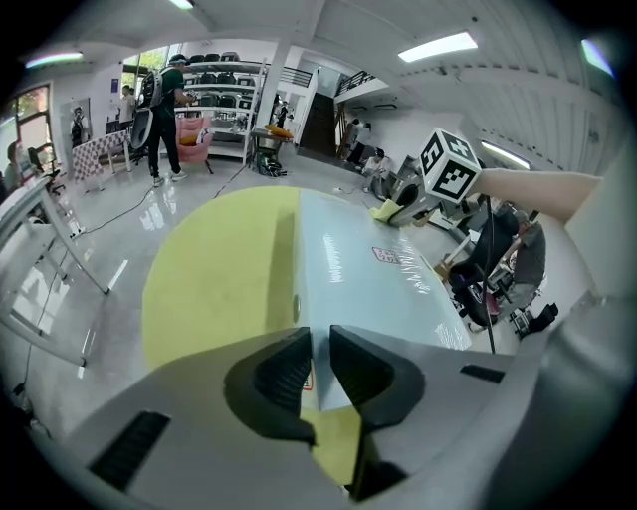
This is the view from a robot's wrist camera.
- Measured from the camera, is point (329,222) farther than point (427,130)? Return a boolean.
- false
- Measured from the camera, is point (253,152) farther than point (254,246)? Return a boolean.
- true
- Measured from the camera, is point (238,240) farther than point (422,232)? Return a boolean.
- false
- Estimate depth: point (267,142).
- Point (267,142) lies at roughly 2.60 meters from the camera.
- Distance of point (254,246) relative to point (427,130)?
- The direct distance between point (427,130) and point (254,246) works out to 4.70 meters.
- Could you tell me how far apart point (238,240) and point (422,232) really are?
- The estimated distance from point (422,232) to point (238,240) is 3.58 meters.
